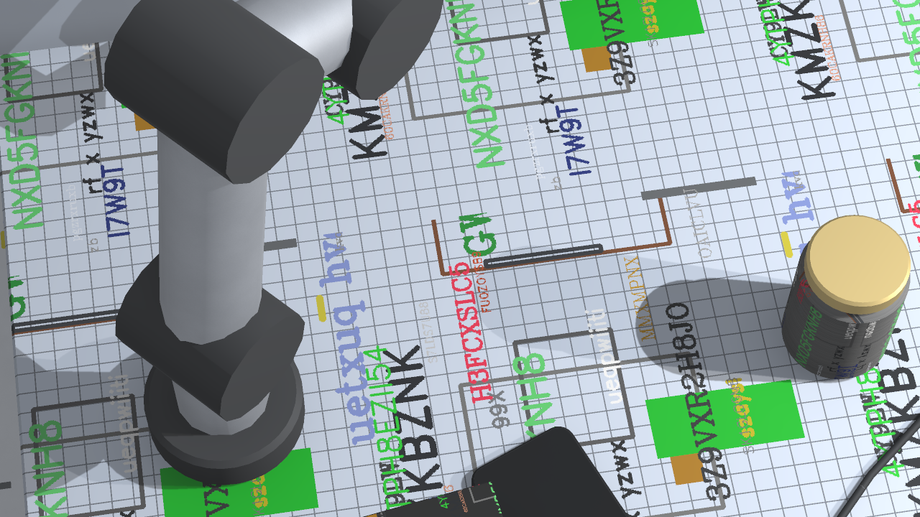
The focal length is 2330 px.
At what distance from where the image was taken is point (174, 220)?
4.340ft

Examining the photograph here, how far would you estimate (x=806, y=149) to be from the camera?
1.673 meters

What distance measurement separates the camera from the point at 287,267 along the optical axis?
1.625 meters

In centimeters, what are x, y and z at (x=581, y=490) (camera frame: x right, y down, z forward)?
(8.0, 15.3, 153.9)

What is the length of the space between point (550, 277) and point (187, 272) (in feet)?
1.135

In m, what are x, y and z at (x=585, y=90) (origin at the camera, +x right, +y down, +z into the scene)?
(0.091, -0.122, 1.696)

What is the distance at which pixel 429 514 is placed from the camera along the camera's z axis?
1460mm

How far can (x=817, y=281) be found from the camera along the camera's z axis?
4.917 ft

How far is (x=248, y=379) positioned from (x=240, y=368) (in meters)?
0.024

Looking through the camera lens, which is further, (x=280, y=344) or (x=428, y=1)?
(x=280, y=344)

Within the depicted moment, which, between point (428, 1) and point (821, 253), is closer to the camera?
point (428, 1)

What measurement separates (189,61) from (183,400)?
345 mm

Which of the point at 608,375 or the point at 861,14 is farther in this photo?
the point at 861,14

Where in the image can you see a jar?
(846, 296)

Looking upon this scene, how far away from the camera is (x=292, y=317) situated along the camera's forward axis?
1436mm

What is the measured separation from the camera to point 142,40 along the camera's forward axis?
1.225 m

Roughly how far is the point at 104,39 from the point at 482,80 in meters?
0.279

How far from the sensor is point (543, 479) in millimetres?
1542
